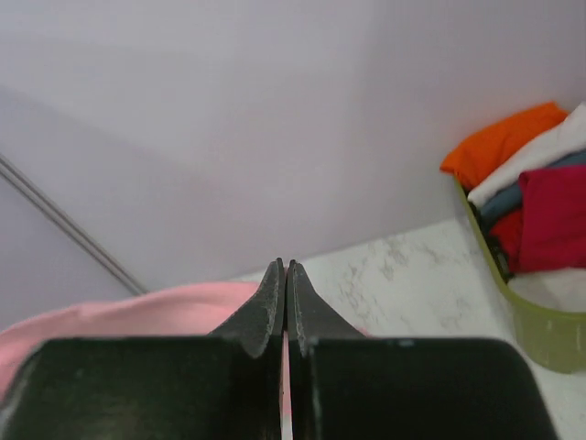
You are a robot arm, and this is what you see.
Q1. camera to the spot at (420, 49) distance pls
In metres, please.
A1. Approximately 0.591m.

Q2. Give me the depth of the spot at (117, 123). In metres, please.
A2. Approximately 0.757m.

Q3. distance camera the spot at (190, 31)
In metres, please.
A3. Approximately 0.620m.

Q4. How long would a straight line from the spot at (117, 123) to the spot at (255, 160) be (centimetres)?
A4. Approximately 30.2cm.

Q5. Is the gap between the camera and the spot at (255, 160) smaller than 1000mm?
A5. Yes.

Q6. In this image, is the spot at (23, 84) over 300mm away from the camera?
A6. Yes.

